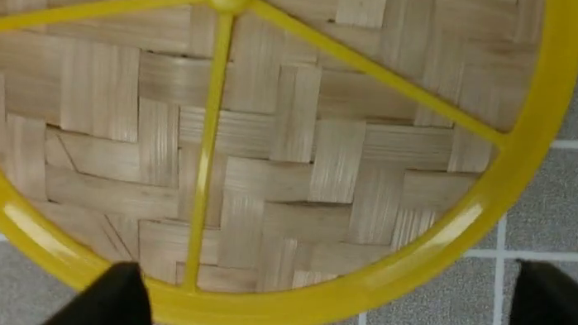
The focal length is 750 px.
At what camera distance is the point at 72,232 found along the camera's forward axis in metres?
0.231

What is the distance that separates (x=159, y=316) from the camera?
23.3 centimetres

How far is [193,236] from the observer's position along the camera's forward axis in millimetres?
226

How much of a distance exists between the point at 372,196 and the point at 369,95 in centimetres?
3.0

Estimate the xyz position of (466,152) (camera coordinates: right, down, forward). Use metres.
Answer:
(0.052, -0.003, 0.218)

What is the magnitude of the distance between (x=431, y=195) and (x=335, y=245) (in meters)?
0.032

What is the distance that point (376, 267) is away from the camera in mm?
226

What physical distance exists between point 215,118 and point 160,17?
33 mm

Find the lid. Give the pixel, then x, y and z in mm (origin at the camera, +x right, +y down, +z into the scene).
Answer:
[238,71], at (-15, -26, 216)

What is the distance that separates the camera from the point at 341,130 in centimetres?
21.8

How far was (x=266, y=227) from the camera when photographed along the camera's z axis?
8.83 inches

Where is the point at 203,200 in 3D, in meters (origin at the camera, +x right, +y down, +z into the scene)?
(-0.025, 0.011, 0.224)

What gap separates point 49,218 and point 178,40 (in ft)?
0.226

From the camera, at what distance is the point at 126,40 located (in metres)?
0.217

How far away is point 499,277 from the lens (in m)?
0.252
